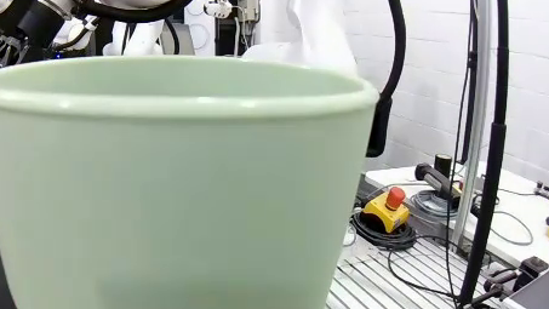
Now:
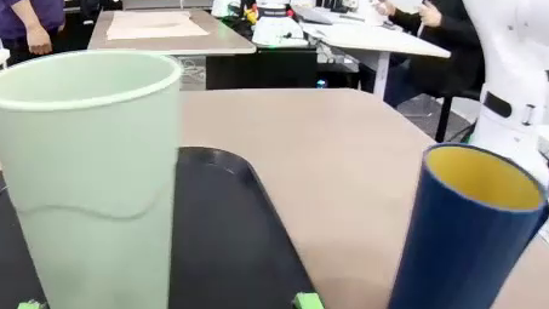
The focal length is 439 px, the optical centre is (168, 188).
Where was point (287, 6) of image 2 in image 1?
hidden
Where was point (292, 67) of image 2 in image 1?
hidden
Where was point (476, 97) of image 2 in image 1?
hidden
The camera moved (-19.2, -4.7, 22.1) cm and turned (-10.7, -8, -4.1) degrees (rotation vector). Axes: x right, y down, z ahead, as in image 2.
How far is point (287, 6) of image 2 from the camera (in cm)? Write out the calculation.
In image 1: hidden, so can't triangulate
Estimated depth ~ 151.9 cm
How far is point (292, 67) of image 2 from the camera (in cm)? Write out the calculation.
In image 1: hidden, so can't triangulate
Estimated depth ~ 158.1 cm
